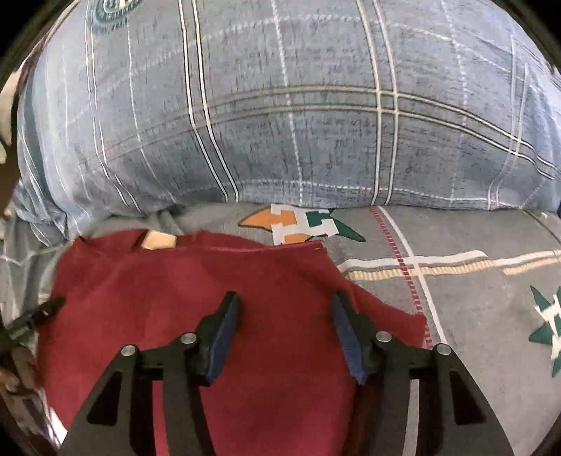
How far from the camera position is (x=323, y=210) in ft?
0.627

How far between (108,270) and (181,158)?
0.421ft

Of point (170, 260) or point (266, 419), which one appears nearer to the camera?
point (266, 419)

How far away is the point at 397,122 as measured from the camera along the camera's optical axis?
135 mm

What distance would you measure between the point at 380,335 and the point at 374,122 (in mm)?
147

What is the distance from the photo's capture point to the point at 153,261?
149 millimetres

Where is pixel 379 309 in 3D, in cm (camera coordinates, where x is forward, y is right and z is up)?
(11.1, 5.6, -4.3)

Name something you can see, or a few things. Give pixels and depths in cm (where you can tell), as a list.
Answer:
- bedsheet (473,316)
- large blue plaid pillow (298,123): 15.1 cm

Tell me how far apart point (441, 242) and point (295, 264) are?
0.123 metres

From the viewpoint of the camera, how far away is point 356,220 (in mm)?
176

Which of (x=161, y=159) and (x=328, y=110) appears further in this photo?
(x=161, y=159)

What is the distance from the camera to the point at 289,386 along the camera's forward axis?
0.087 metres

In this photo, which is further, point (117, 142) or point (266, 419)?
point (117, 142)

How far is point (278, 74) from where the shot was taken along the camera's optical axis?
13.0 centimetres

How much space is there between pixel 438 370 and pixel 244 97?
20.0 centimetres

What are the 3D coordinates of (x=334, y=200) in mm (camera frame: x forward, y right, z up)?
(190, 46, 31)

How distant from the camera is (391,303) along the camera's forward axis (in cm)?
12.3

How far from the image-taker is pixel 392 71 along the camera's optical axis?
111mm
